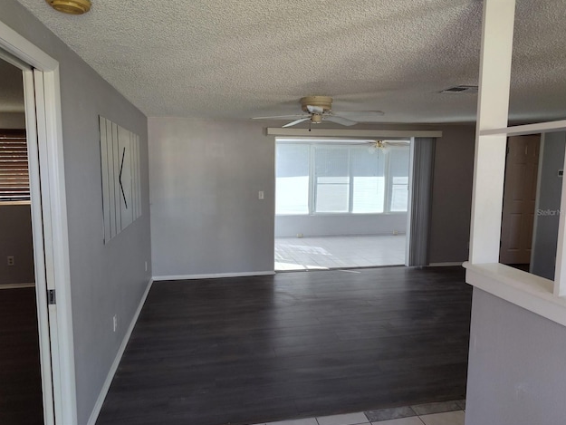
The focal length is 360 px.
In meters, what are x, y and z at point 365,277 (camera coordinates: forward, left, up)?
(5.19, -1.17, -0.93)

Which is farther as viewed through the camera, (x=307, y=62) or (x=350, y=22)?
(x=307, y=62)

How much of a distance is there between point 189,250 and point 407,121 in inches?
140

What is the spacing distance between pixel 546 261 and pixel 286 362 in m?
4.50

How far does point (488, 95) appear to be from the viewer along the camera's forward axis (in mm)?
1430

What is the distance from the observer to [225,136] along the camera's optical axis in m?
4.94

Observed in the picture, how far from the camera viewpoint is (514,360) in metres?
1.33

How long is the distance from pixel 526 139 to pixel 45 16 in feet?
21.1

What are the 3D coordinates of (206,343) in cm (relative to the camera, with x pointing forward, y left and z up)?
(317, 66, -114)

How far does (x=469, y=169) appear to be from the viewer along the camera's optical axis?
574cm

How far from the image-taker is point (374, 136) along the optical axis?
5.39 metres

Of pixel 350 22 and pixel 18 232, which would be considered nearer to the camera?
pixel 350 22

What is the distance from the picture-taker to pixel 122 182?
3.09 meters

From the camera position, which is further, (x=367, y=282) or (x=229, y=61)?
(x=367, y=282)

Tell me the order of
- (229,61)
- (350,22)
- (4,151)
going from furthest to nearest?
(4,151), (229,61), (350,22)

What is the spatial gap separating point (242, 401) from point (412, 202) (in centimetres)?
421

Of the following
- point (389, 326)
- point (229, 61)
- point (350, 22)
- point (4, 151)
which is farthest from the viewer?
point (4, 151)

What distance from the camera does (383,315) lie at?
3.83m

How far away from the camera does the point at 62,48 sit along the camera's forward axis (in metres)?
1.77

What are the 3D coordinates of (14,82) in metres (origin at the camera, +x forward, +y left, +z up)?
(2.75, 2.04, 0.99)

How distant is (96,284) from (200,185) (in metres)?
2.81

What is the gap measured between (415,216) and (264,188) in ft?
7.88

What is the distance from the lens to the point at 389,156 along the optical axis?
885cm
